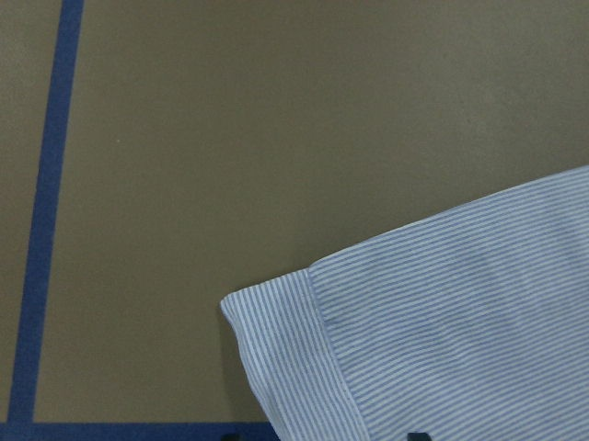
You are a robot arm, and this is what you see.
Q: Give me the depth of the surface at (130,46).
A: Maybe 20.9cm.
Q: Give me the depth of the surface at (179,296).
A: Maybe 19.3cm.
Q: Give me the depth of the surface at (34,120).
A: Maybe 19.6cm.
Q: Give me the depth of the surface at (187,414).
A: Maybe 18.5cm.
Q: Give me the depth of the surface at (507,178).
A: Maybe 22.7cm.
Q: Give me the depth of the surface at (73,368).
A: Maybe 18.1cm.
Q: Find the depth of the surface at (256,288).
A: About 19.4cm from the camera.
